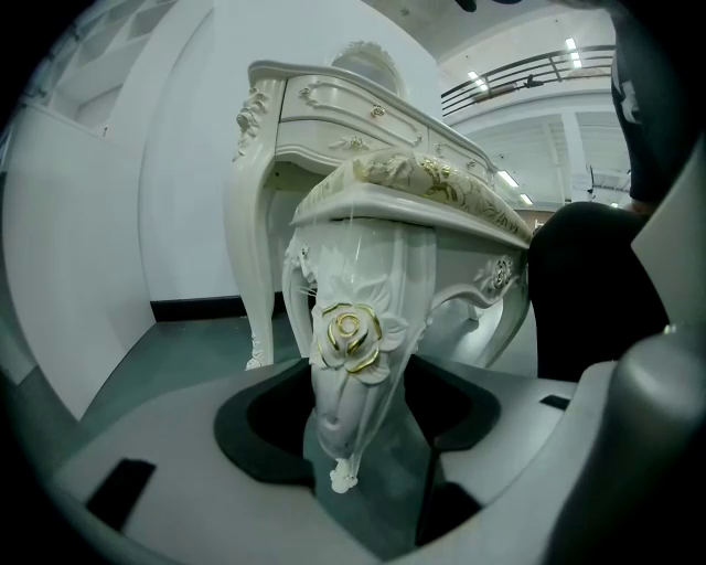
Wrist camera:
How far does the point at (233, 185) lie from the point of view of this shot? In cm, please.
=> About 23.4 cm.
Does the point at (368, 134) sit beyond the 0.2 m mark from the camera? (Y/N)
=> Y.
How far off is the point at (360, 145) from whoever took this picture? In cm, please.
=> About 29.9 cm.
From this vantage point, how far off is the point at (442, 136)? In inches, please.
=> About 15.9 in.
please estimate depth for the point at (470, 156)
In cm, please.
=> About 45.6 cm.
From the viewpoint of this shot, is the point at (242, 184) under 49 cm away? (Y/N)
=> Y.
